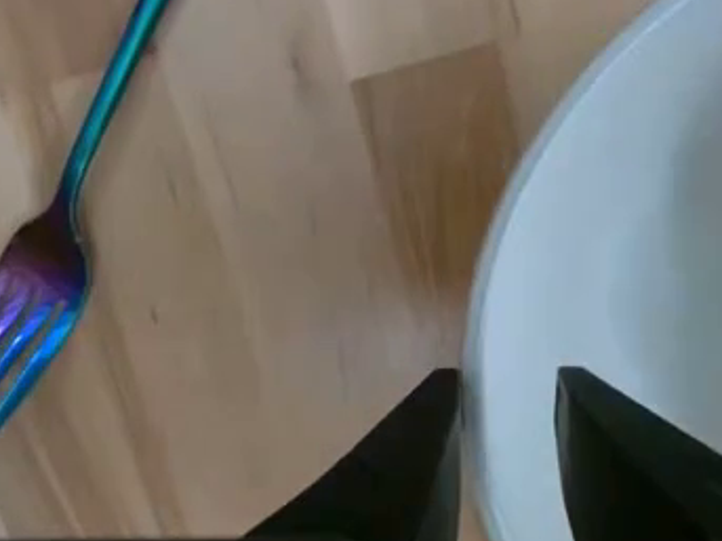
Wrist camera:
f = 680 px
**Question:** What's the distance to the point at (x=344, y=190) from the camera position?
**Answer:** Approximately 176 millimeters

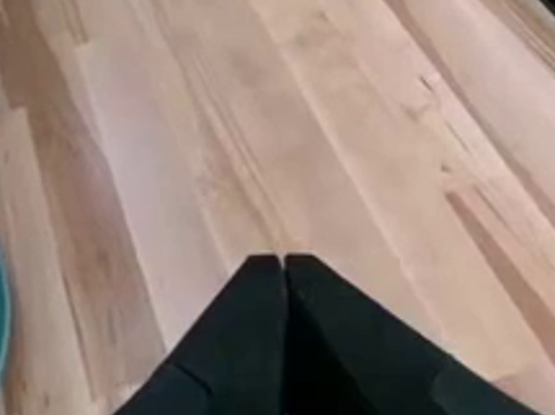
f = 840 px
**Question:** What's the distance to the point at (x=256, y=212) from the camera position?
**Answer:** Approximately 497 millimeters

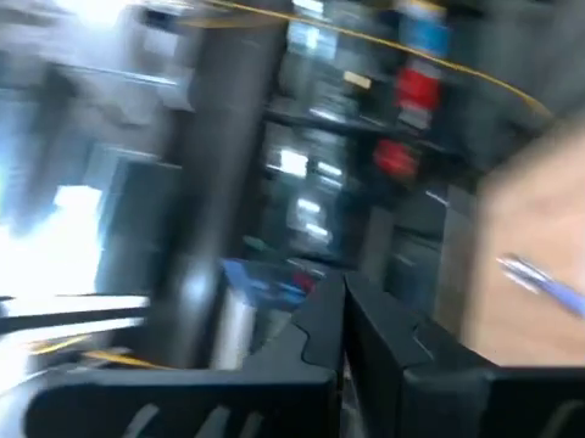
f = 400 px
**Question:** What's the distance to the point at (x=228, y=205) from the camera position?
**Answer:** Approximately 3259 millimeters

